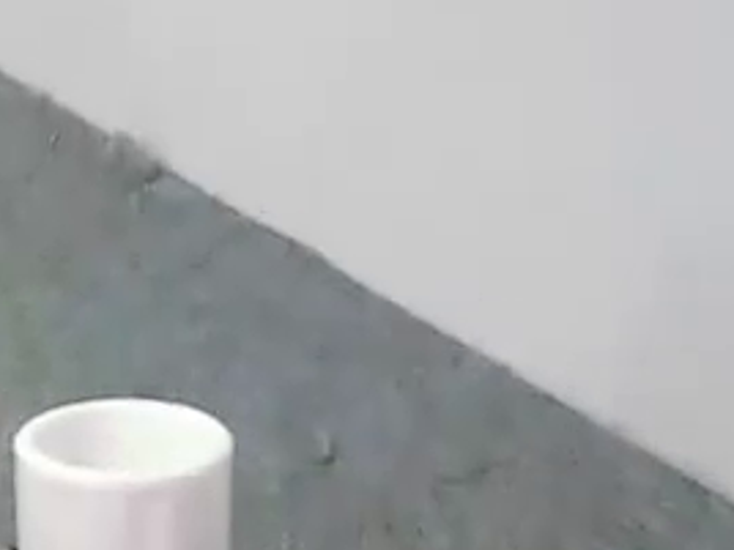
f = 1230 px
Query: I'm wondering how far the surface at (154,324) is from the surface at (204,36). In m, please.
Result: 0.146
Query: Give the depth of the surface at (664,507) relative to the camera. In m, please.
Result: 0.510
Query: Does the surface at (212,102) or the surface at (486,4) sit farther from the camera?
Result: surface at (212,102)
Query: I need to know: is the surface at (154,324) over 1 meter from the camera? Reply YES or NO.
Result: NO
